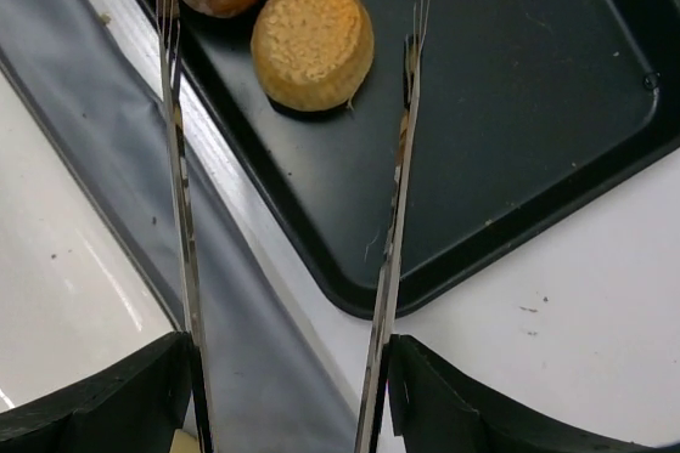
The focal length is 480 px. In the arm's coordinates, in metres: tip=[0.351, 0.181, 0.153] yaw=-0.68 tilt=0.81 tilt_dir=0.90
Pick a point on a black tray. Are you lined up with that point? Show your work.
Black tray: pixel (555, 95)
Where the gripper would land if it went straight down: (301, 300)
Gap right in the image ≈ 0.146 m
Gap up in the image ≈ 0.119 m
Image right, in the arm's axes = (cos(yaw), sin(yaw)) = (cos(-0.68), sin(-0.68)) = (0.778, -0.629)
Image up, in the arm's axes = (-sin(yaw), cos(yaw)) = (0.629, 0.778)
Move = gap right × image right + gap up × image up = 0.146 × (0.778, -0.629) + 0.119 × (0.629, 0.778) = (0.188, 0.001) m
Goal = tip + move = (0.351, 0.181) + (0.188, 0.001) = (0.539, 0.182) m
Length of the move = √(0.188² + 0.001²) = 0.188 m
Lined up (within 0.02 m)? 0.188 ≥ 0.02, so no
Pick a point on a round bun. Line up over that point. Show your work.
Round bun: pixel (312, 43)
Where the gripper would land if it went straight down: (301, 300)
Gap right in the image ≈ 0.006 m
Gap up in the image ≈ 0.132 m
Image right, in the arm's axes = (cos(yaw), sin(yaw)) = (cos(-0.68), sin(-0.68)) = (0.778, -0.629)
Image up, in the arm's axes = (-sin(yaw), cos(yaw)) = (0.629, 0.778)
Move = gap right × image right + gap up × image up = 0.006 × (0.778, -0.629) + 0.132 × (0.629, 0.778) = (0.088, 0.099) m
Goal = tip + move = (0.351, 0.181) + (0.088, 0.099) = (0.439, 0.280) m
Length of the move = √(0.088² + 0.099²) = 0.132 m
Already lined up (within 0.02 m)? 0.132 ≥ 0.02, so no
